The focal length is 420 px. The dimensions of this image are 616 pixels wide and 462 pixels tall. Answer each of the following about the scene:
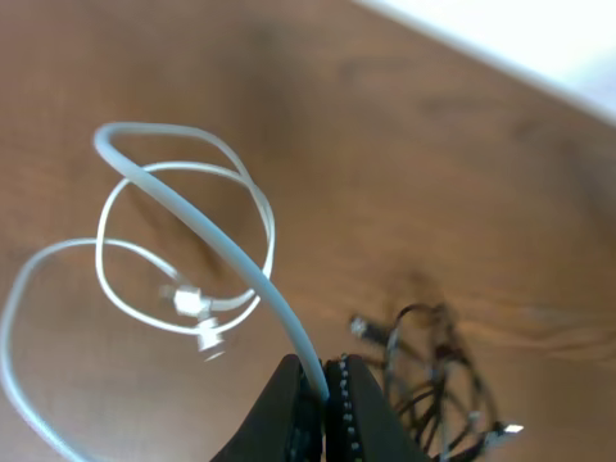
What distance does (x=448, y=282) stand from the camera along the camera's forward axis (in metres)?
0.425

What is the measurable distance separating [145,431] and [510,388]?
0.353 m

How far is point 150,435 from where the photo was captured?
30.4 cm

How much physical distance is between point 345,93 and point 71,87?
9.63 inches

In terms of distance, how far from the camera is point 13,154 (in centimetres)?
30.8

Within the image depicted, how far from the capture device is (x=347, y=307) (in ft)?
1.244

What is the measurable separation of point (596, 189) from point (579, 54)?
18.0cm

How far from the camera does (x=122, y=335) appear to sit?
310 millimetres

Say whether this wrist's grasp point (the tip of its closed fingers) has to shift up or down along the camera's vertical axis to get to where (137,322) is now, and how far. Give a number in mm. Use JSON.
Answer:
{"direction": "down", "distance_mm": 35}

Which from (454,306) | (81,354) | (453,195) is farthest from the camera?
(453,195)

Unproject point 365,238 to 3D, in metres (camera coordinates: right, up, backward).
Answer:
(0.055, -0.007, -0.400)

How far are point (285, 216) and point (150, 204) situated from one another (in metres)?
0.112

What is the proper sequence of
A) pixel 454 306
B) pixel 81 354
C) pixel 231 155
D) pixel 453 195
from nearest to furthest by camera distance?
1. pixel 81 354
2. pixel 231 155
3. pixel 454 306
4. pixel 453 195

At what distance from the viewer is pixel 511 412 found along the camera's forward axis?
0.422 meters

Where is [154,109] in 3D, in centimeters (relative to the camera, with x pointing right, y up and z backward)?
(-12.8, 10.1, -35.1)

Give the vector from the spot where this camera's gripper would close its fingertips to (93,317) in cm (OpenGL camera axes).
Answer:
(-15.8, -2.9, -21.0)

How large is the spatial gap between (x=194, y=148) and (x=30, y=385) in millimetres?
209

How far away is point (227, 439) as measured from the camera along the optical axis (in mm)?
321

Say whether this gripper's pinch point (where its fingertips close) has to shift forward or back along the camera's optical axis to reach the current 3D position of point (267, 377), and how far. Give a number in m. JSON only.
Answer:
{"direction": "forward", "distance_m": 0.246}

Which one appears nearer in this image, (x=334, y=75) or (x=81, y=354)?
(x=81, y=354)

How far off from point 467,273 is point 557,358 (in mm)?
153

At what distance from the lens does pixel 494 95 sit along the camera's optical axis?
1.661ft

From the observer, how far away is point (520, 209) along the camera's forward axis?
19.06 inches

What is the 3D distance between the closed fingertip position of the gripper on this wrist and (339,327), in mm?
284

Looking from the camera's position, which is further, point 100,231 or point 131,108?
point 131,108

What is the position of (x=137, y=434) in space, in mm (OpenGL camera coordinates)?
(-122, -146, -301)
